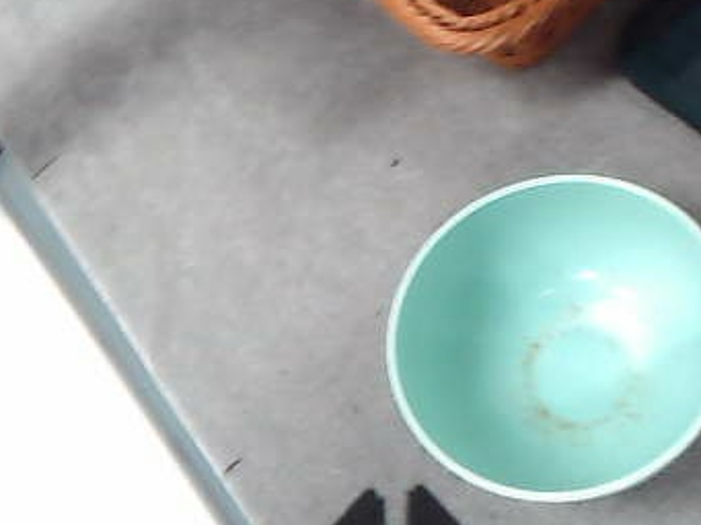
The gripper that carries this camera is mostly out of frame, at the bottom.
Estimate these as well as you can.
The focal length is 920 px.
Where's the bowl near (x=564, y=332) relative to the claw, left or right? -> right
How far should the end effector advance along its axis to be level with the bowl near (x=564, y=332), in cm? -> 23.9 cm more.
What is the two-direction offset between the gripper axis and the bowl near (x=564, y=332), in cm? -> The gripper should go 7.0 cm right and 7.7 cm down.
